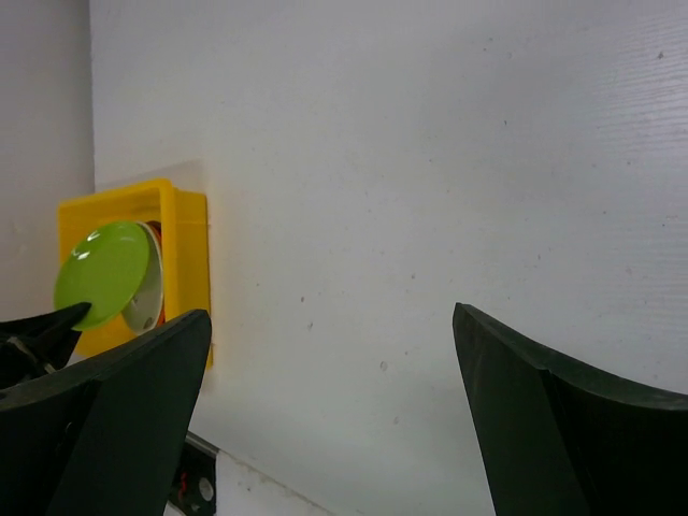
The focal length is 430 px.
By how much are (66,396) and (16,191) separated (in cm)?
79.8

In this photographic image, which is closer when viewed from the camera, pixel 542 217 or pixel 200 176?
pixel 542 217

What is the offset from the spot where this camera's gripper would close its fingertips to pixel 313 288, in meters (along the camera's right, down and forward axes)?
(-0.026, 0.007, 0.257)

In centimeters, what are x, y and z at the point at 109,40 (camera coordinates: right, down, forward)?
(-38.1, -35.5, 67.4)

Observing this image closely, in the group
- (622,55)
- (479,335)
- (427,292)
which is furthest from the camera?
(427,292)

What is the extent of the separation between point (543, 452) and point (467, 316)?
56 millimetres

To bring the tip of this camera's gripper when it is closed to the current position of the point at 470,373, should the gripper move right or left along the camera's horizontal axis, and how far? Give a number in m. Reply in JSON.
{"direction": "right", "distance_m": 0.044}

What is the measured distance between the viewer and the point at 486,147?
0.292 m

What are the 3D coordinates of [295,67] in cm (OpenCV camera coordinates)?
(-4.9, -18.7, 40.7)

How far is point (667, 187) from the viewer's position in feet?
0.750

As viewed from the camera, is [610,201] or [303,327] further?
[303,327]

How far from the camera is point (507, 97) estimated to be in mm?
280

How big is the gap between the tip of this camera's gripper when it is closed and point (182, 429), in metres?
0.058

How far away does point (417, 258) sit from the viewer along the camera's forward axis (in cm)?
33.1

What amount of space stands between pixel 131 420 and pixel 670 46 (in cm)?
29.8

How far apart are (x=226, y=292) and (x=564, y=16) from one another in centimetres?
41.0

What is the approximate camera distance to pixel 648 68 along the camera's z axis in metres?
0.231

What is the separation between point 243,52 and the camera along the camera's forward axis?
0.456m

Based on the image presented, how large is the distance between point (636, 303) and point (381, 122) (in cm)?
22.2

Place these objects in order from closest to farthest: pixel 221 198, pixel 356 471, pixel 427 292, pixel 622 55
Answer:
pixel 622 55
pixel 427 292
pixel 356 471
pixel 221 198

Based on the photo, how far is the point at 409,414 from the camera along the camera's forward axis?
34.3 centimetres

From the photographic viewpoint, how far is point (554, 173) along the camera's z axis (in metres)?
0.265

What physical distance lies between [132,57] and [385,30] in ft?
1.521

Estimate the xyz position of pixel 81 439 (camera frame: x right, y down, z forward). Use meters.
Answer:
(-0.049, 0.033, 0.077)

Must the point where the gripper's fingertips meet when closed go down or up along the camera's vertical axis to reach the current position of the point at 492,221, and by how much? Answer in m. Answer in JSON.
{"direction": "up", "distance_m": 0.046}

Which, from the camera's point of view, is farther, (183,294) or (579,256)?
(183,294)

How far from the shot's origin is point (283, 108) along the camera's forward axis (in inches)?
16.55
